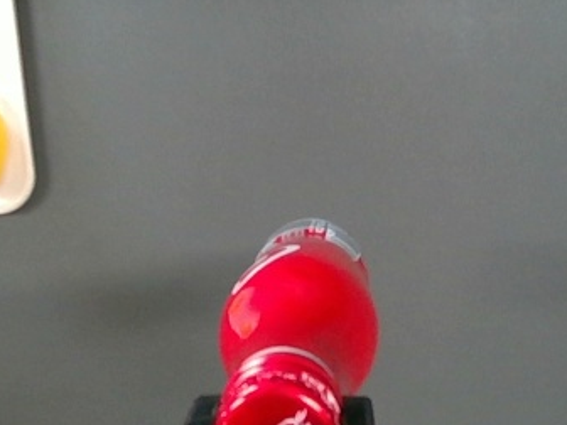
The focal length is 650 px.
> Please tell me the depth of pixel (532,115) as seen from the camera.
Close to 51.8 cm.
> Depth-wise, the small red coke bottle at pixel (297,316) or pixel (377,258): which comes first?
Looks like the small red coke bottle at pixel (297,316).
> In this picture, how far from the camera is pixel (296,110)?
Close to 52.8 cm.
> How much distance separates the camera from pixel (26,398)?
The depth is 58.6 cm.
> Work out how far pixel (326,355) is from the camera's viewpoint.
Estimated at 17.5 cm.
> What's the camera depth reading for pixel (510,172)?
It's about 52.7 cm away.
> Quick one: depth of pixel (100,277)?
About 56.2 cm.
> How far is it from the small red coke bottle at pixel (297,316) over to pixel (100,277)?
Looks like 41.3 cm.
